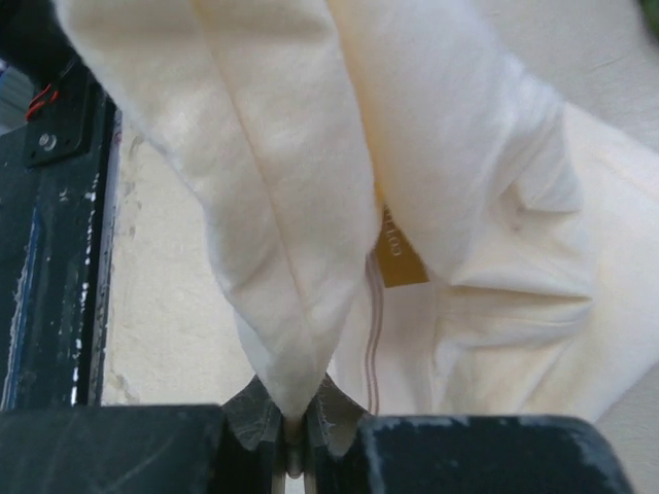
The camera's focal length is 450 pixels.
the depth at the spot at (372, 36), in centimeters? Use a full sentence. The spot at (372, 36) sits 10.2 cm from the camera.
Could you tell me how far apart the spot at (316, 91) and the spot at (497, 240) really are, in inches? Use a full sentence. Taking depth into account, the spot at (316, 91) and the spot at (497, 240) are 4.7 in apart.
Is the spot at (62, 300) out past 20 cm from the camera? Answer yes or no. yes
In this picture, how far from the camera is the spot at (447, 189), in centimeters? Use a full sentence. Looking through the camera, the spot at (447, 189) is about 13.3 cm away.
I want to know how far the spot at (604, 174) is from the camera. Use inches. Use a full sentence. From the viewpoint of this photo, the spot at (604, 174) is 8.1 in away.
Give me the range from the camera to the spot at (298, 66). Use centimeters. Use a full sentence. From the viewpoint of this photo, the spot at (298, 66) is 7.9 cm away.
